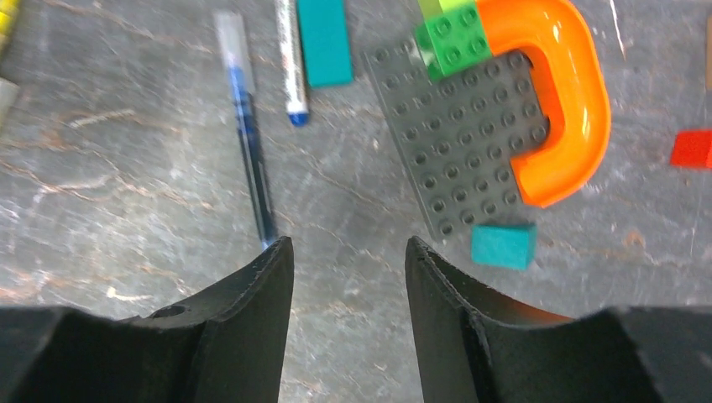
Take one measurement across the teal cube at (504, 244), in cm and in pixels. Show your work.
Real size: about 2.7 cm
Edges: (504, 225), (504, 267)
Size in the image = 267 - 225 = 42 px
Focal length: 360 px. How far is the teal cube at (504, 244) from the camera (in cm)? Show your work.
Depth = focal length * real size / size in the image = 360 * 2.7 / 42 = 23.1 cm
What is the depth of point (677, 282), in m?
0.282
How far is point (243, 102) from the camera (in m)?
0.202
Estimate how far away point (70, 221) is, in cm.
20.2
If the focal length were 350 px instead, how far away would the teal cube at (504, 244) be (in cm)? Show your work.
Depth = focal length * real size / size in the image = 350 * 2.7 / 42 = 22.5 cm
